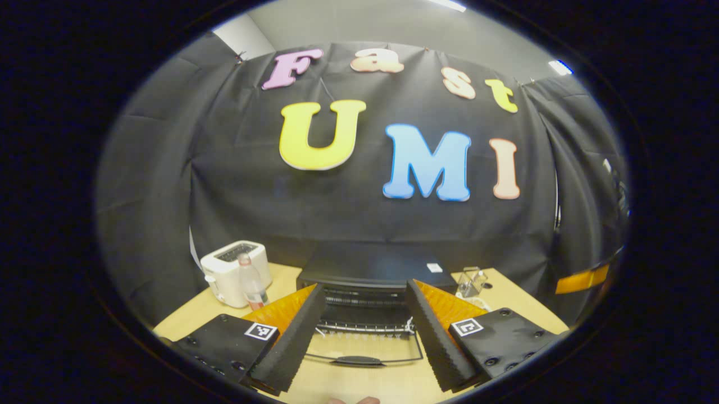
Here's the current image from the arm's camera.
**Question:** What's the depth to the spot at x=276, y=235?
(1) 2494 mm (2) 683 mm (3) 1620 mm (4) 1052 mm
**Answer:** (2) 683 mm

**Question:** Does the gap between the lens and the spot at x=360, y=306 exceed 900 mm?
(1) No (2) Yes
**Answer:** (1) No

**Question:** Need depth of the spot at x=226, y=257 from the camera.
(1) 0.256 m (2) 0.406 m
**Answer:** (2) 0.406 m

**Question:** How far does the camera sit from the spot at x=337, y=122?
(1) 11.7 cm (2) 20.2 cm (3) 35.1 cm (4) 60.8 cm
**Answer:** (4) 60.8 cm

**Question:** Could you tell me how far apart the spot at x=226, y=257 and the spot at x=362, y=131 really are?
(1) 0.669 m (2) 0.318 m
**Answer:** (1) 0.669 m

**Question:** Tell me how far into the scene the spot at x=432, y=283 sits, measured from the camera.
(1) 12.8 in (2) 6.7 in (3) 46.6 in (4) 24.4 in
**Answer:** (1) 12.8 in

